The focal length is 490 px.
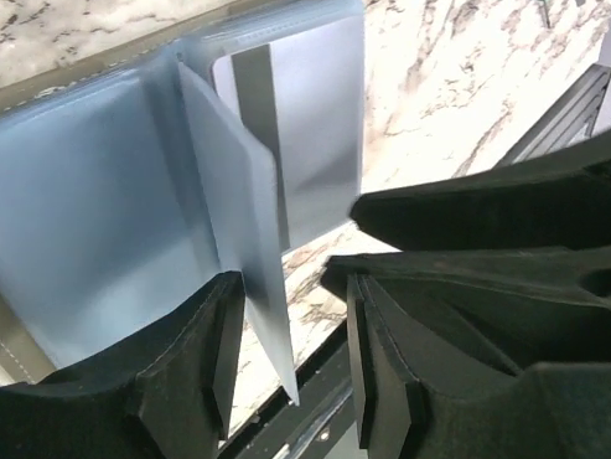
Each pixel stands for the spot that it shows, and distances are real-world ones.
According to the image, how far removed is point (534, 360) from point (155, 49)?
141 mm

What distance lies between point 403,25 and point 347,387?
0.876 ft

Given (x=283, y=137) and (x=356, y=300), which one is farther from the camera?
(x=283, y=137)

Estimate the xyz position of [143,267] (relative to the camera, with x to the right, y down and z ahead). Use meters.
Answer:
(-0.051, 0.012, 0.154)

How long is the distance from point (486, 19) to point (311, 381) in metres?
0.251

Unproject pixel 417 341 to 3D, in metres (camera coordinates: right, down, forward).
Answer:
(0.021, 0.021, 0.090)

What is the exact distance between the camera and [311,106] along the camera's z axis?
0.164 metres

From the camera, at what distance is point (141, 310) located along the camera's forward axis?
0.162 meters

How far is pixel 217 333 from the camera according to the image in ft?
0.356

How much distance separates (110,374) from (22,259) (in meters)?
0.067

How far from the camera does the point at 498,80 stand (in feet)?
1.077

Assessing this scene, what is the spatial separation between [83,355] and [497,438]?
142 mm

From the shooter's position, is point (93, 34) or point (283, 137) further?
point (283, 137)

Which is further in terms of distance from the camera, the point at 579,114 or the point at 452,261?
the point at 579,114

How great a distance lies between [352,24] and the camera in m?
0.156

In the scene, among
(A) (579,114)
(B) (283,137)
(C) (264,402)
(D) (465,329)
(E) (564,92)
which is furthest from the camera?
(A) (579,114)

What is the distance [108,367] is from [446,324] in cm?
9.8

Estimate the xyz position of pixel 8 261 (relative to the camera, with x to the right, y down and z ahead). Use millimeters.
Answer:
(-74, 8, 121)

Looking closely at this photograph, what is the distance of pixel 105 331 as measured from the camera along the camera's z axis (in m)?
0.154

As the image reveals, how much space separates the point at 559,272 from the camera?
0.389ft

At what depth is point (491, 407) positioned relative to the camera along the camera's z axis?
0.039 metres

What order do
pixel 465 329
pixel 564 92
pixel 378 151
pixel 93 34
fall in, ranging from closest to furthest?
1. pixel 93 34
2. pixel 465 329
3. pixel 378 151
4. pixel 564 92

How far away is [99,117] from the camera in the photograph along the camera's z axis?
0.402 ft
